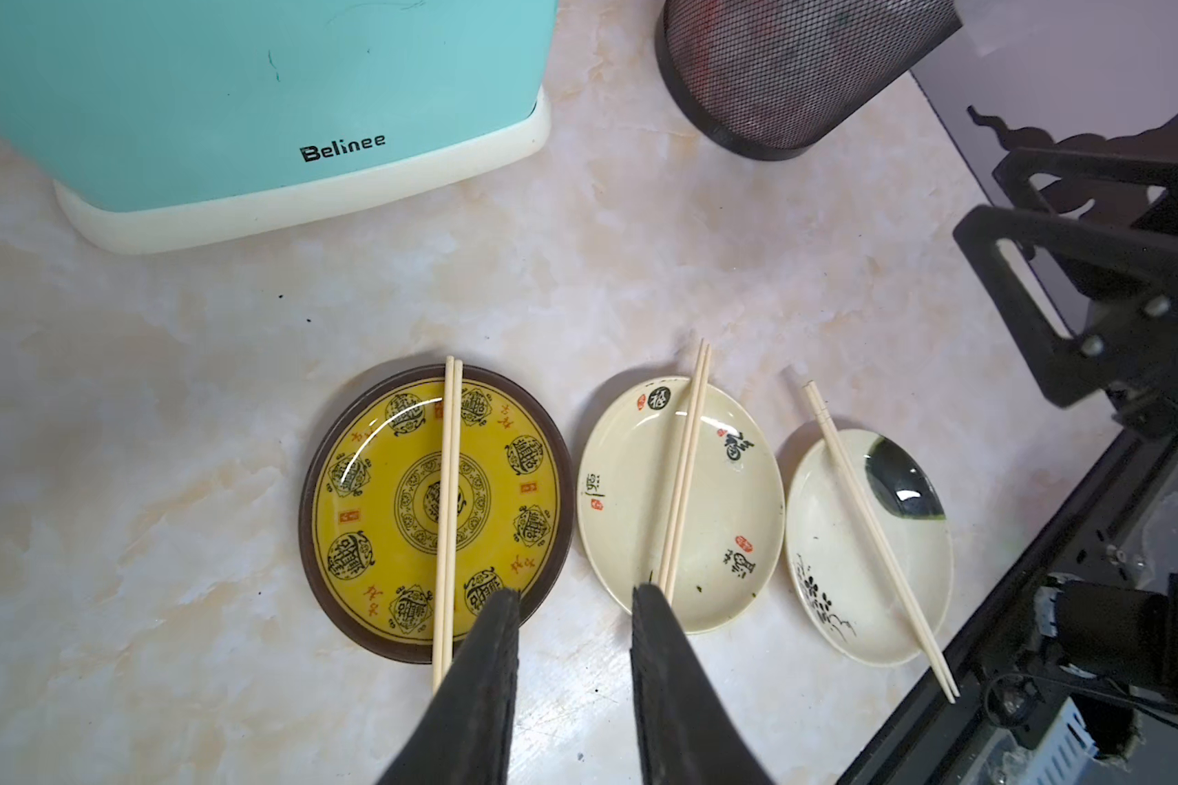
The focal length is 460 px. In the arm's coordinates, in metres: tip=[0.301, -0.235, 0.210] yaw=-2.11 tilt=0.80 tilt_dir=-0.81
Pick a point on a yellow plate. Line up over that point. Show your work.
Yellow plate: at (370, 485)
Where the gripper would land: (482, 542)
Offset right in the picture ≈ -0.066 m
Offset up in the picture ≈ 0.030 m
Picture right, in the arm's axes = (cos(yaw), sin(yaw)) = (cos(-2.11), sin(-2.11)) = (-0.513, -0.858)
Picture up, in the arm's axes = (-sin(yaw), cos(yaw)) = (0.858, -0.513)
Move = offset right · picture right + offset up · picture up = -0.066 · (-0.513, -0.858) + 0.030 · (0.858, -0.513) = (0.060, 0.041) m
Goal = tip + move = (0.301, -0.235) + (0.060, 0.041) = (0.361, -0.194) m
Distance to move = √(0.060² + 0.041²) = 0.073 m
Lined up before moving (within 0.02 m)? 0.073 ≥ 0.02, so no
